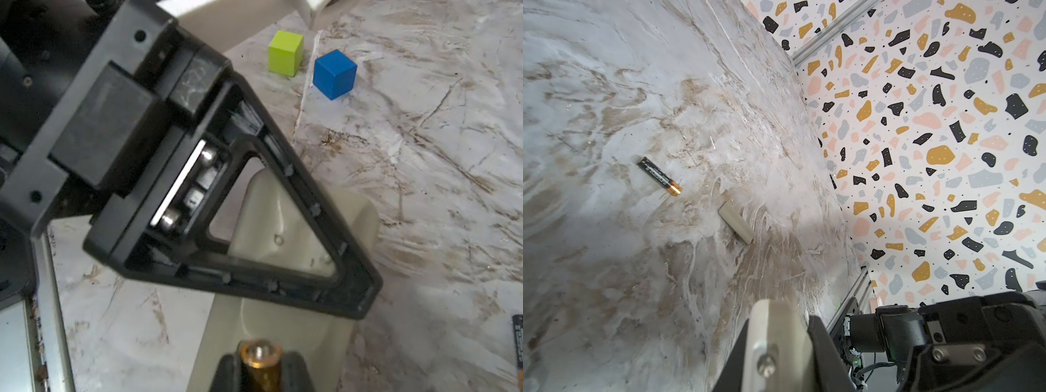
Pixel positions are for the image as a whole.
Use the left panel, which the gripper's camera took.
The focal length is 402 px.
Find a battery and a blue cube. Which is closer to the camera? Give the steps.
Battery: pixel (259, 353), depth ~ 9.0 cm
Blue cube: pixel (334, 74), depth ~ 38.5 cm
Compare the depths: 9.0 < 38.5
Closer: battery
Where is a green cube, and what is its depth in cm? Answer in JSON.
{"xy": [286, 54], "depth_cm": 41.4}
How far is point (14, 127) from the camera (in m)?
0.13
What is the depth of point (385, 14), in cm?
50.0
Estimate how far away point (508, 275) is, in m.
0.28
